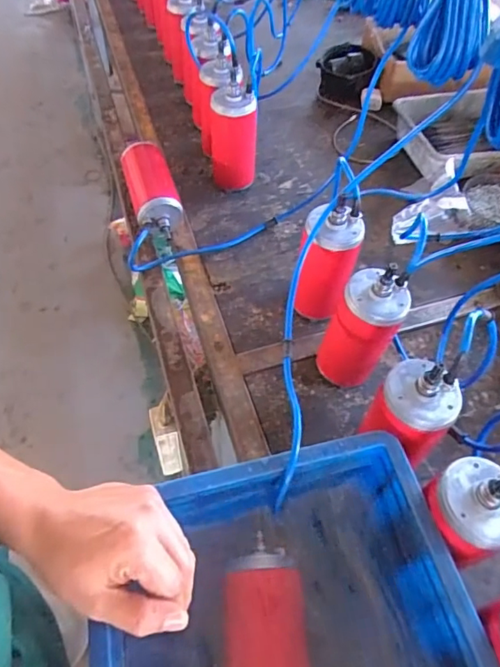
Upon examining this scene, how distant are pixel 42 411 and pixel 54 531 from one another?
3.994ft

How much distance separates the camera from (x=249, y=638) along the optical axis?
0.48m

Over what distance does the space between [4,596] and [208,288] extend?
488 mm

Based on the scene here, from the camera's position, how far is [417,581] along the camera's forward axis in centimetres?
47.2

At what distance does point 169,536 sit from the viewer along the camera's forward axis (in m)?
0.39

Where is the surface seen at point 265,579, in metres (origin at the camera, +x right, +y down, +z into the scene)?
(0.014, 0.225, 0.486)

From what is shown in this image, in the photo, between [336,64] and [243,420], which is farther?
[336,64]

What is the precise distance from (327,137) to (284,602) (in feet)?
2.65

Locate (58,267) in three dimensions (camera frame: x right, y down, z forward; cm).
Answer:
(-68.6, -24.0, 177.0)

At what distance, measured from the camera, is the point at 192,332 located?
1.49 meters

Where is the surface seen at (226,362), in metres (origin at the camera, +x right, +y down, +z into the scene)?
(-0.032, 0.039, 0.698)

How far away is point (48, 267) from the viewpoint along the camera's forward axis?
177.1 centimetres

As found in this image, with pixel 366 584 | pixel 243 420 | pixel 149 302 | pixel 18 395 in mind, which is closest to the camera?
pixel 366 584

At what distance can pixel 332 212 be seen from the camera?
1.946 ft

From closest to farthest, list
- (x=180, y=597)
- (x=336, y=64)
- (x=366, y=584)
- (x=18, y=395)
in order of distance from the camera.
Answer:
(x=180, y=597), (x=366, y=584), (x=336, y=64), (x=18, y=395)

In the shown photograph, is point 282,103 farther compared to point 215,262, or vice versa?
point 282,103

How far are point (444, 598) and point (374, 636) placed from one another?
0.236ft

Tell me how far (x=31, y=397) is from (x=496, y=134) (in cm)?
142.3

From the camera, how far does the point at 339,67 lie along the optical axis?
1005 mm

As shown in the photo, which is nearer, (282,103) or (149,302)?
(149,302)

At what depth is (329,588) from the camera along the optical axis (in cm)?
48.0

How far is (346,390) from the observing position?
0.68 meters
